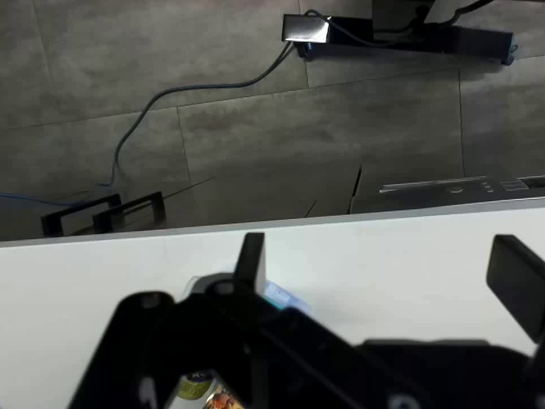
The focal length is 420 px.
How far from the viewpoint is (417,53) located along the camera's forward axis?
1256 millimetres

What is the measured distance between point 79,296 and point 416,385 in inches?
25.75

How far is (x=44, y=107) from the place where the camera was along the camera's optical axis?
1630 millimetres

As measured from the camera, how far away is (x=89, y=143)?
5.301 ft

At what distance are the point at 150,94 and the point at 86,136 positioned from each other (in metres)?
0.314

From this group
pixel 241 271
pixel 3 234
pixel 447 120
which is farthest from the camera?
pixel 3 234

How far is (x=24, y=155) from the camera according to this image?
1.699m

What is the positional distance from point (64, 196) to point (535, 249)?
1.664m

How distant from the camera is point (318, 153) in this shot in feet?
4.589

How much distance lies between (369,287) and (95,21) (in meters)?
1.436

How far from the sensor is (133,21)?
1468 mm

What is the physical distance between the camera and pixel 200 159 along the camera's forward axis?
1.514 meters

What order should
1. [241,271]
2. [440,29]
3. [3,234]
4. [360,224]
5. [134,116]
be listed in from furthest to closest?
[3,234] → [134,116] → [440,29] → [360,224] → [241,271]

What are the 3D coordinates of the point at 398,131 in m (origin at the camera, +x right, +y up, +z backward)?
(0.406, 0.235, -1.320)

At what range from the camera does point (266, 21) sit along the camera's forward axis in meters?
1.354

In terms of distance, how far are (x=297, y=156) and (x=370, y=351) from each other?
1.342 m

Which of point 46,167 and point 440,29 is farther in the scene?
point 46,167

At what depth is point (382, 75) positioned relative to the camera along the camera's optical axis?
1.298 metres

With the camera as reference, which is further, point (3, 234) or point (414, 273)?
point (3, 234)

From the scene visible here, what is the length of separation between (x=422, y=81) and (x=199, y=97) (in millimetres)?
743

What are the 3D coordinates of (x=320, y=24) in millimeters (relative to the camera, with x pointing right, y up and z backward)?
(136, 506, -1165)

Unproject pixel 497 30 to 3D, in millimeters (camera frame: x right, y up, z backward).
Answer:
(664, 512, -1193)

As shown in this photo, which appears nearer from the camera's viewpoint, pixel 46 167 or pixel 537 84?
pixel 537 84
